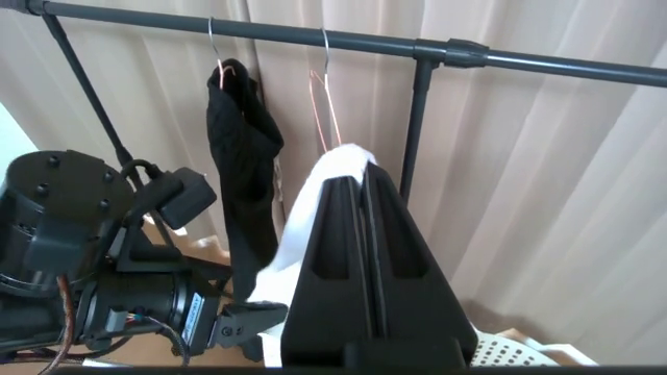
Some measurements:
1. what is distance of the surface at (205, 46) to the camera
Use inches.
Maybe 34.5 in.
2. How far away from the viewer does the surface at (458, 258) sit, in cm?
Roughly 113.4 cm from the viewpoint.
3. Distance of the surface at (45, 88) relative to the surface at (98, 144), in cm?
Estimated: 27.1 cm.
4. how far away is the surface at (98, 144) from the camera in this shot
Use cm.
Its depth is about 143.6 cm.
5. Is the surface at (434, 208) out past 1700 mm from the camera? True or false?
false
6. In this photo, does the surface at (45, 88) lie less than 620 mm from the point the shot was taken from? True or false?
false
